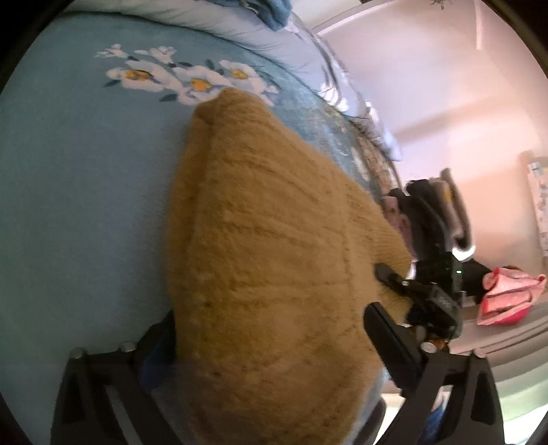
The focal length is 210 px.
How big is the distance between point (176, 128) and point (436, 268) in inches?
14.11

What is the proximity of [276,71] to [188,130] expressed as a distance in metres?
0.250

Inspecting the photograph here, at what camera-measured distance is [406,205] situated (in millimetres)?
442

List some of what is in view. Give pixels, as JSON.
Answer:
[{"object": "folded mustard-brown knit sweater", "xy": [267, 246]}, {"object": "teal flowered bedspread", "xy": [79, 192]}]

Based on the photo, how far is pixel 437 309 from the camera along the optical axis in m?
0.181

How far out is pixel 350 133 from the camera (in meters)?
0.465

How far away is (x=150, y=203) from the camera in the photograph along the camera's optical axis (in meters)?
0.108

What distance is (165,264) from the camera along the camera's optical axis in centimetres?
10.8

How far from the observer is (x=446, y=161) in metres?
1.486

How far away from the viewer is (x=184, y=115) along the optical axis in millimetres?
137

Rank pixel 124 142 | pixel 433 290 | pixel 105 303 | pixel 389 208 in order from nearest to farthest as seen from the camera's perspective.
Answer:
1. pixel 105 303
2. pixel 124 142
3. pixel 433 290
4. pixel 389 208

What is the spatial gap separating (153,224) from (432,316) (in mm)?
304

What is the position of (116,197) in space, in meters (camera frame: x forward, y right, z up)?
(0.092, -0.091, 0.024)

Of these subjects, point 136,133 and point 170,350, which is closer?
point 170,350

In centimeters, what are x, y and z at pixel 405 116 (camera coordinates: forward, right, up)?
(166.4, 138.5, 134.2)

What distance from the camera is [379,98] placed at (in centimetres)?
179.9

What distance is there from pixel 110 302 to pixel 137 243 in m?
0.036

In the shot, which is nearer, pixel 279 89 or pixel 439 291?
pixel 439 291
